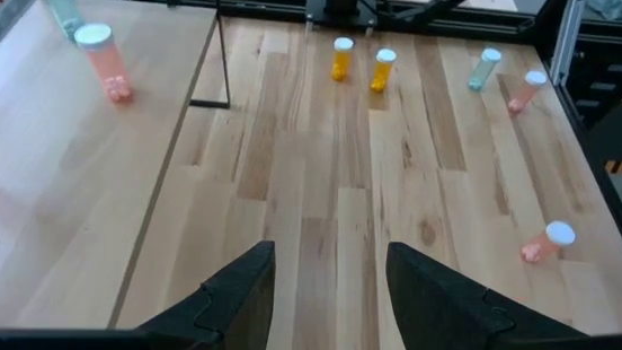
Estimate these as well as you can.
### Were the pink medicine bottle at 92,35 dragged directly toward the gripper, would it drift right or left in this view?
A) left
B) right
B)

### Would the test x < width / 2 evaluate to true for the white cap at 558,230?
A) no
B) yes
A)

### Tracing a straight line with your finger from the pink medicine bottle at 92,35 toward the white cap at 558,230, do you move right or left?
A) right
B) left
A)

